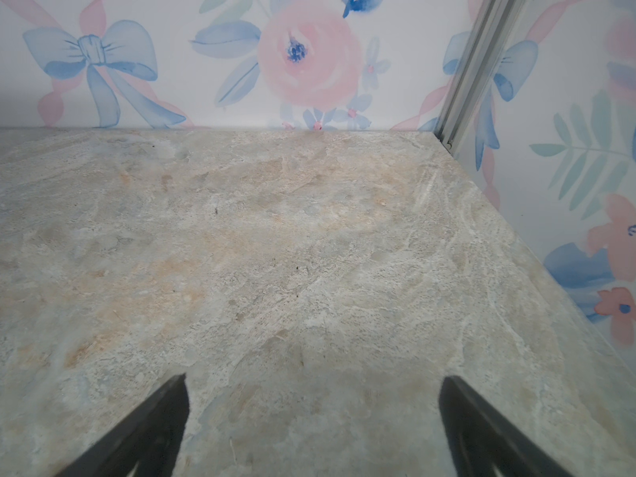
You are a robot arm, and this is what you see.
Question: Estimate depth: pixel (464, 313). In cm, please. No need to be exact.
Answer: 21

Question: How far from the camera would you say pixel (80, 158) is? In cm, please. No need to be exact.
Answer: 31

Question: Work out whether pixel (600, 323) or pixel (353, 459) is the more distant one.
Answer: pixel (600, 323)

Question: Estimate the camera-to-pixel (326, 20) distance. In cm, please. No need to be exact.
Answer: 34

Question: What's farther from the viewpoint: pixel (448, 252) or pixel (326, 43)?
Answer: pixel (326, 43)

